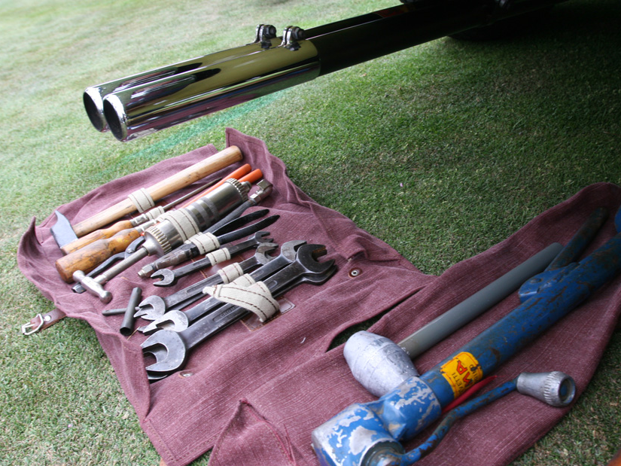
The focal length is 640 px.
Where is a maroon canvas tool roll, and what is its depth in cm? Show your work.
Location: (240, 345)
Endpoints: (68, 315), (431, 278)
Apparent size = √((431 − 68)² + (315 − 278)²) = 365 px
True size ≈ 48.0 cm
Depth = focal length × true size / apparent size = 640 × 48.0 / 365 = 84.2 cm
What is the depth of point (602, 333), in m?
0.72
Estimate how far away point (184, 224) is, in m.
0.99
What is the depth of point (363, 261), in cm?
91.5
